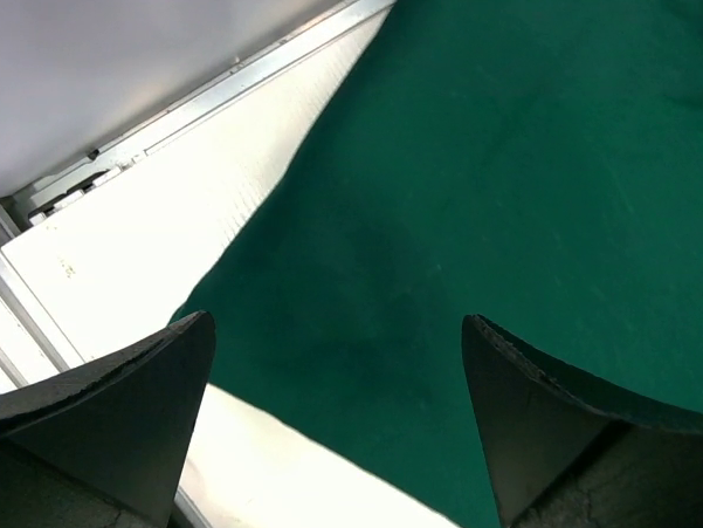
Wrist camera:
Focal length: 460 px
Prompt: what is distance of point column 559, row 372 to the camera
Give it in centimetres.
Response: Close to 9.3 cm.

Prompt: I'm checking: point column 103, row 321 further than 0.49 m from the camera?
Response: No

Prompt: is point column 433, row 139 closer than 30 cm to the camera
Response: Yes

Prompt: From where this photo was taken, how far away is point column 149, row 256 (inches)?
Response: I'd estimate 11.1 in.

